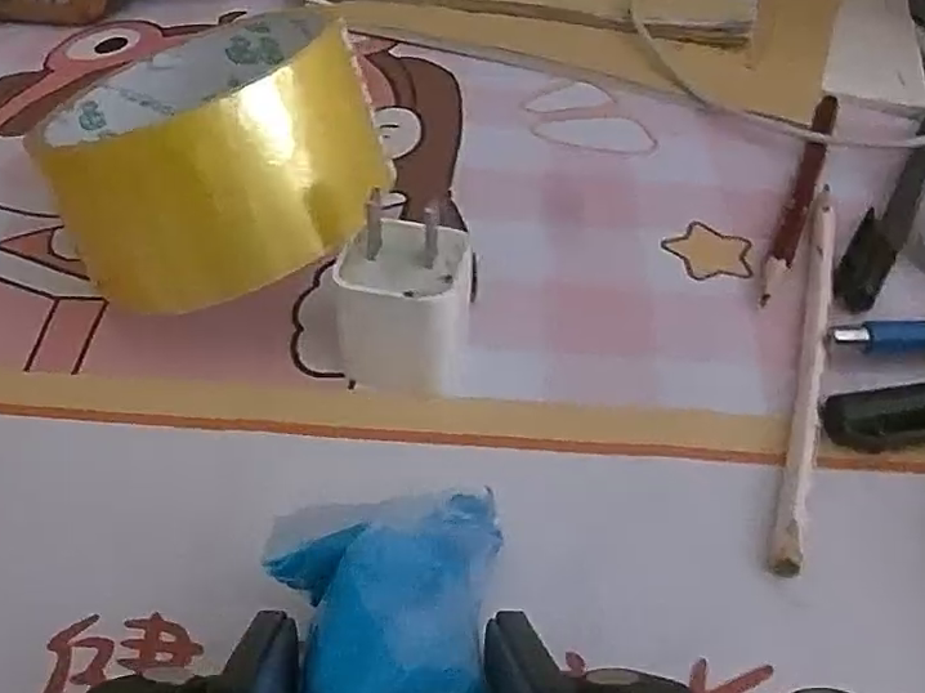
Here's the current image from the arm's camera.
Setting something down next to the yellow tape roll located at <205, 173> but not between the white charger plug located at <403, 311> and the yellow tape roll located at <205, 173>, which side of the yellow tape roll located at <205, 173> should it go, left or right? Left.
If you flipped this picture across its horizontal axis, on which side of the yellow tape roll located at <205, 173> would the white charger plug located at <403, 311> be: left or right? Right.
